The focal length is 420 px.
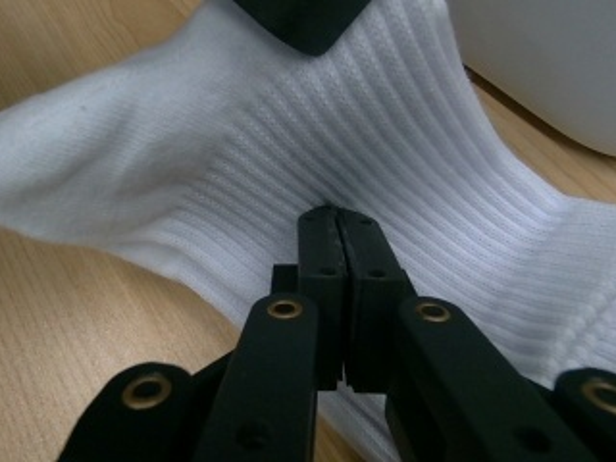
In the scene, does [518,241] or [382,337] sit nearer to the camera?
[382,337]

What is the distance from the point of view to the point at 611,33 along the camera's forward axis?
0.11 metres

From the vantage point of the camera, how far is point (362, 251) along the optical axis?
0.272 feet

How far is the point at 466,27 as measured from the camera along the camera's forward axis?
0.466 ft

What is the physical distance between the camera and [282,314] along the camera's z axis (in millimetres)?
68

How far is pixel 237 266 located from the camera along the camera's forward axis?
0.10 meters

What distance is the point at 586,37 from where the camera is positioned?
11.4 centimetres

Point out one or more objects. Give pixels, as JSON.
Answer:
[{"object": "white sock", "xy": [278, 174]}]

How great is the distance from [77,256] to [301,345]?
0.298 feet

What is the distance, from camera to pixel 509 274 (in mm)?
101

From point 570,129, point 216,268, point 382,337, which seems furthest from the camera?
point 570,129

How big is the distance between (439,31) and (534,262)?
5.8 cm

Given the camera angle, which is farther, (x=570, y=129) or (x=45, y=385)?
(x=570, y=129)

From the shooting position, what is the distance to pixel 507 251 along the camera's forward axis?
103mm

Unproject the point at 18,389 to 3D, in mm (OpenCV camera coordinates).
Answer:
(-75, 41, 105)

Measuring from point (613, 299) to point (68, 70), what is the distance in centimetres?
18.6

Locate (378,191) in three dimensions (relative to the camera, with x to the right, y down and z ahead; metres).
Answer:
(0.017, -0.010, 0.104)
